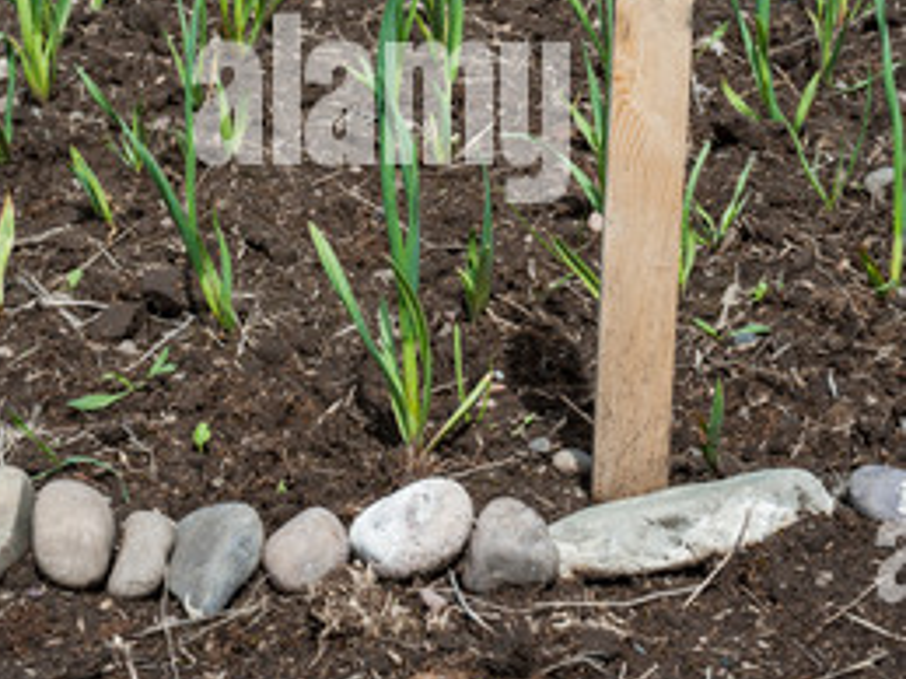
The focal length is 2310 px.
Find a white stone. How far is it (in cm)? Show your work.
Pixel: (683, 523)
Opposite edges: (557, 554), (827, 491)
Size in the image = sqrt((827 - 557)^2 + (554 - 491)^2) = 277 px
Physical size: about 13.6 cm
Distance = focal length * physical size / size in the image = 2310 * 13.6 / 277 = 113.4 cm
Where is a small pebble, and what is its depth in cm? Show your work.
Pixel: (414, 530)
Opposite edges: (358, 554), (470, 502)
Size in the image = sqrt((470 - 358)^2 + (554 - 502)^2) = 123 px
Physical size: about 6.1 cm
Distance = focal length * physical size / size in the image = 2310 * 6.1 / 123 = 114.6 cm
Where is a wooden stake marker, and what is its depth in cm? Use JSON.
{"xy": [648, 26], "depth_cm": 107.8}
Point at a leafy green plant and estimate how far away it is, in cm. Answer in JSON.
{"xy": [404, 267], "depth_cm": 113.2}
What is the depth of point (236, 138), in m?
1.463
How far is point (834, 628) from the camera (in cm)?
109.0
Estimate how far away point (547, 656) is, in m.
1.086
